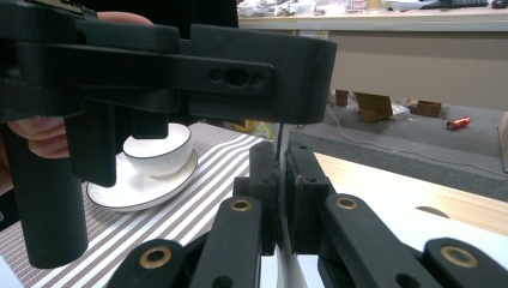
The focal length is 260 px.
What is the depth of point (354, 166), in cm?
48.2
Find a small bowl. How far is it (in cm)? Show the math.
Location: (157, 157)
Edge pixels: (131, 163), (191, 142)
Size in pixels = √((191 − 131)² + (163 − 142)²) = 64 px
True size ≈ 9.9 cm
Distance from the camera = focal length × true size ÷ size in pixels = 260 × 9.9 ÷ 64 = 40.2 cm
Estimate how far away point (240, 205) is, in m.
0.085
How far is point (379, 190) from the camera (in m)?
0.421
